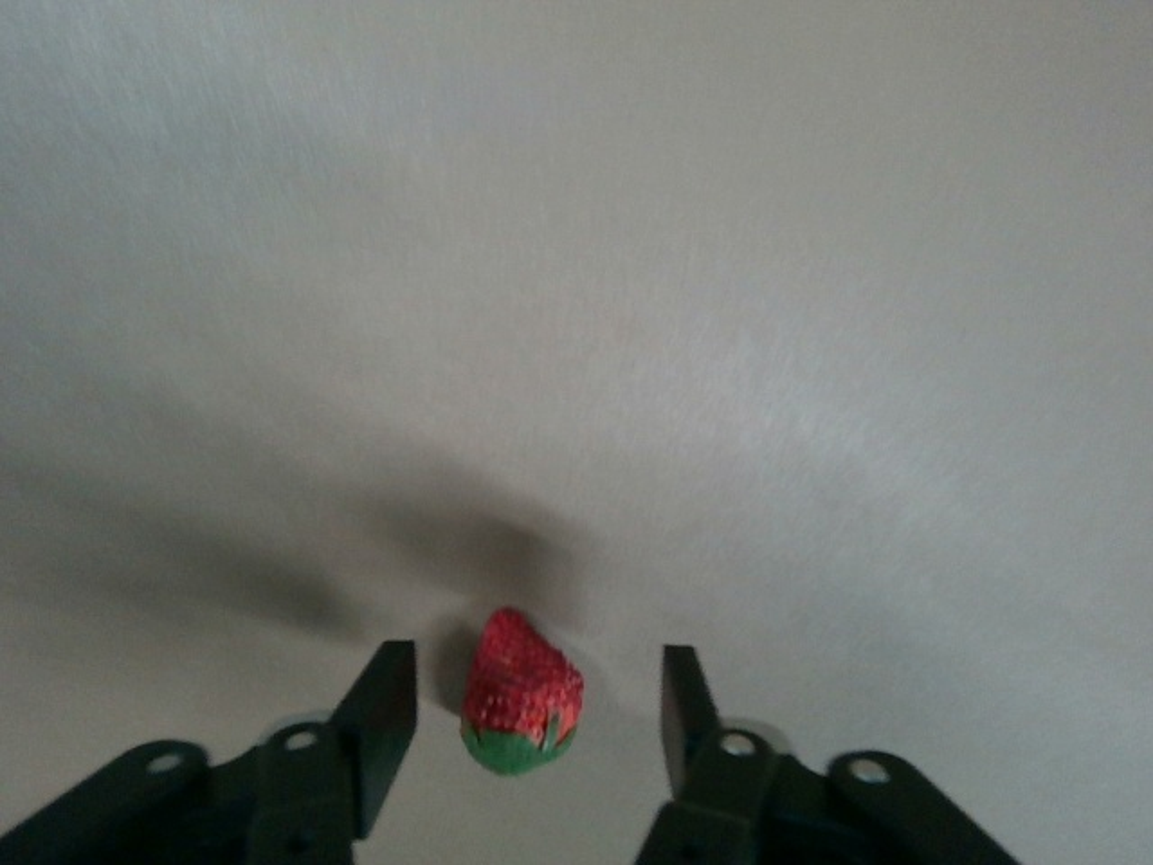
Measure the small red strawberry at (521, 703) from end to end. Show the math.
Actual size ≈ 3.3 cm
Edges: (501, 774), (540, 637)
Size in pixels = √((540 − 501)² + (774 − 637)²) = 142 px
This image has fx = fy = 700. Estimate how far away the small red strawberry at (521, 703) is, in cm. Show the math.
Distance from the camera = focal length × actual size ÷ size in pixels = 700 × 3.3 ÷ 142 = 16.3 cm
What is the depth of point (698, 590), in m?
0.19
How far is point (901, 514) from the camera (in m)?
0.20
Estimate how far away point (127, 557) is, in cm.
16.7
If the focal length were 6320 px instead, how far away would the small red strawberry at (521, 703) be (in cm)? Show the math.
Distance from the camera = focal length × actual size ÷ size in pixels = 6320 × 3.3 ÷ 142 = 146.9 cm
